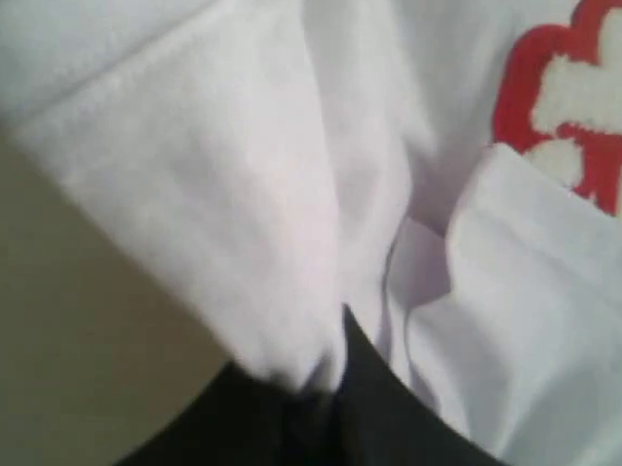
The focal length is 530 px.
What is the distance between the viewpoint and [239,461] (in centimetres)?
6.4

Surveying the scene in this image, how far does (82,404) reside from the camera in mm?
193

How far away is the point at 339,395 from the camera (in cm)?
8.3

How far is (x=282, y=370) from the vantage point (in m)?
0.089

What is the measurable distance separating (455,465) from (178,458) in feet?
0.104

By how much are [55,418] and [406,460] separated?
0.166 metres

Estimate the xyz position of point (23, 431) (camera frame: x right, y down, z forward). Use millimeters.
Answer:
(-99, 68, 190)

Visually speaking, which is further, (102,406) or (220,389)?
(102,406)

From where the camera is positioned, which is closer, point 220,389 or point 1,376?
point 220,389

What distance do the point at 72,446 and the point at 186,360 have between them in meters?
0.049

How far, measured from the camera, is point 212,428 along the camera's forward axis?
0.071 m

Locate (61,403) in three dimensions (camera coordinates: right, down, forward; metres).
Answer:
(-0.087, 0.059, 0.191)

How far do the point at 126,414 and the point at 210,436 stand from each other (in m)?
0.143

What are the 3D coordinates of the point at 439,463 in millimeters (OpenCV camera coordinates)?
(15, 26, 64)

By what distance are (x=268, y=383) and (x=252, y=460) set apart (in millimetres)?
20

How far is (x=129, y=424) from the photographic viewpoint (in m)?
0.197

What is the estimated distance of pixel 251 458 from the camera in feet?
0.210

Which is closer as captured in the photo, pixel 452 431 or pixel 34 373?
pixel 452 431

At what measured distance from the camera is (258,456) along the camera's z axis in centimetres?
6.5

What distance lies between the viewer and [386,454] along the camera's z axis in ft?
0.216

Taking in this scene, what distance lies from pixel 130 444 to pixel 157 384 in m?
0.022
